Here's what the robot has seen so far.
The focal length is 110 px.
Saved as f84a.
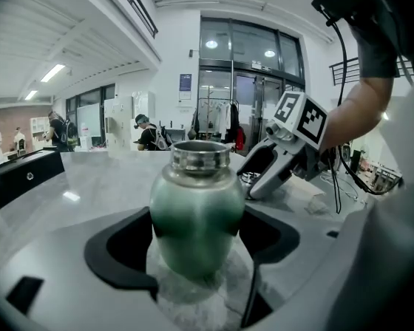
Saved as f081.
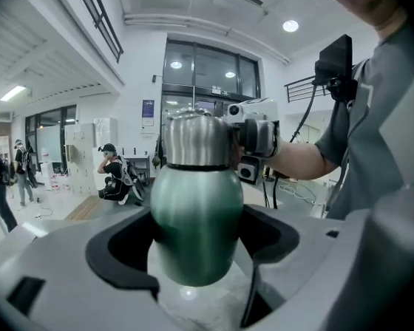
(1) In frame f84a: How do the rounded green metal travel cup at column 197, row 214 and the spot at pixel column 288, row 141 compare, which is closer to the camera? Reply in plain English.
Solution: The rounded green metal travel cup at column 197, row 214, by the look of it.
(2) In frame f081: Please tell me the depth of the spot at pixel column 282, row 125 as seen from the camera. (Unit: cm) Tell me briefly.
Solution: Maybe 404.3 centimeters.
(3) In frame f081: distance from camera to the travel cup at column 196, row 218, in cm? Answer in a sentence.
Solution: It's about 8.1 centimeters away.
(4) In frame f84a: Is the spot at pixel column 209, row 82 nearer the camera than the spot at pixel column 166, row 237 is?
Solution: No
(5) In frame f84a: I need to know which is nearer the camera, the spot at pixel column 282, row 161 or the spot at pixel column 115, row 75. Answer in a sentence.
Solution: The spot at pixel column 282, row 161 is closer.
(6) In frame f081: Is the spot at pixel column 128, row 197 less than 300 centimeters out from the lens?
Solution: Yes
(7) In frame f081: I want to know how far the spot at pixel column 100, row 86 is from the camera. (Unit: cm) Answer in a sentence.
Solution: I'd estimate 172.7 centimeters.
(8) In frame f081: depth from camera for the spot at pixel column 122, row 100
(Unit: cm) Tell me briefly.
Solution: Looks like 214.8 centimeters.
